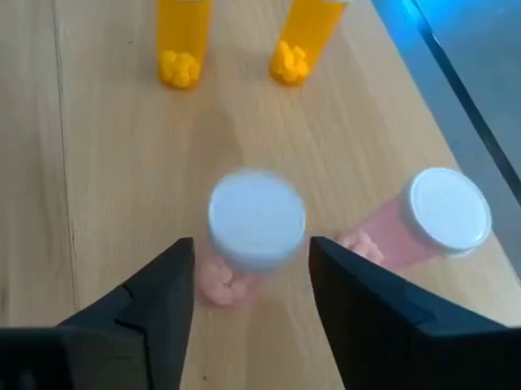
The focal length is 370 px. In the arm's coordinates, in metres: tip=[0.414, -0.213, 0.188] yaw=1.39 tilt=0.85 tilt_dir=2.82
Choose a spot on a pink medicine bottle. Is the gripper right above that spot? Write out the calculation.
Pink medicine bottle: pixel (432, 224)
Going straight down, the gripper lands at: (258, 250)
Error right in the image ~ 0.048 m
Error up in the image ~ 0.005 m
Image right, in the arm's axes = (cos(yaw), sin(yaw)) = (cos(1.39), sin(1.39)) = (0.180, 0.984)
Image up, in the arm's axes = (-sin(yaw), cos(yaw)) = (-0.984, 0.180)
Move = error right * image right + error up * image up = 0.048 * (0.180, 0.984) + 0.005 * (-0.984, 0.180) = (0.004, 0.048) m
New position = tip + move = (0.414, -0.213) + (0.004, 0.048) = (0.418, -0.165) m
Distance to move = sqrt(0.004**2 + 0.048**2) = 0.048 m
Lined up (within 0.02 m)? 0.048 >= 0.02, so no
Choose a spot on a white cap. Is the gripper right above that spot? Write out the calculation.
White cap: pixel (257, 212)
Going straight down, the gripper lands at: (258, 250)
Error right in the image ~ -0.003 m
Error up in the image ~ 0.006 m
Image right, in the arm's axes = (cos(yaw), sin(yaw)) = (cos(1.39), sin(1.39)) = (0.180, 0.984)
Image up, in the arm's axes = (-sin(yaw), cos(yaw)) = (-0.984, 0.180)
Move = error right * image right + error up * image up = -0.003 * (0.180, 0.984) + 0.006 * (-0.984, 0.180) = (-0.006, -0.002) m
New position = tip + move = (0.414, -0.213) + (-0.006, -0.002) = (0.408, -0.215) m
Distance to move = sqrt((-0.006)**2 + (-0.002)**2) = 0.006 m
Lined up (within 0.02 m)? 0.006 < 0.02, so yes
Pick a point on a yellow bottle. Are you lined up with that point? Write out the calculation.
Yellow bottle: pixel (320, 3)
Going straight down, the gripper lands at: (258, 250)
Error right in the image ~ 0.029 m
Error up in the image ~ 0.105 m
Image right, in the arm's axes = (cos(yaw), sin(yaw)) = (cos(1.39), sin(1.39)) = (0.180, 0.984)
Image up, in the arm's axes = (-sin(yaw), cos(yaw)) = (-0.984, 0.180)
Move = error right * image right + error up * image up = 0.029 * (0.180, 0.984) + 0.105 * (-0.984, 0.180) = (-0.098, 0.047) m
New position = tip + move = (0.414, -0.213) + (-0.098, 0.047) = (0.316, -0.166) m
Distance to move = sqrt((-0.098)**2 + 0.047**2) = 0.109 m
Lined up (within 0.02 m)? 0.109 >= 0.02, so no
